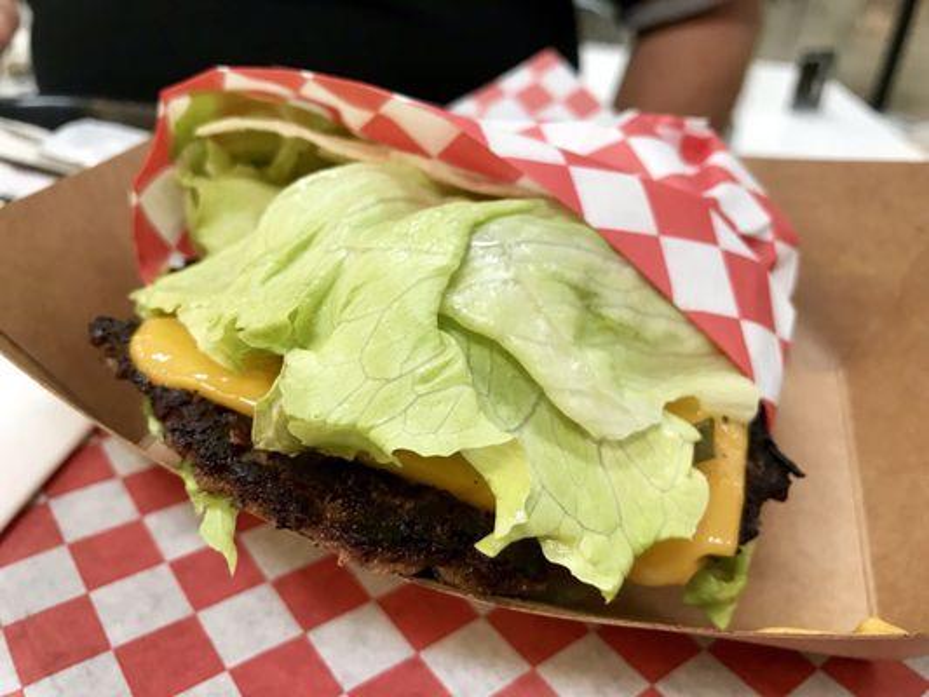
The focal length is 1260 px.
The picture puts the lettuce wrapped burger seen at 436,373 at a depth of 195mm.
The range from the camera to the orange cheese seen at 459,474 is 205mm.
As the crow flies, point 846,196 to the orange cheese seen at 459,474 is 136mm.
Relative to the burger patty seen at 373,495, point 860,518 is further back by 41mm.
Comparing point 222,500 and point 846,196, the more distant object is point 846,196.
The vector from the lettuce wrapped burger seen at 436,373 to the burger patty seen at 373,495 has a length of 26mm.
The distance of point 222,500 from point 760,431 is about 98mm.
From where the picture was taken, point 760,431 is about 232mm away.
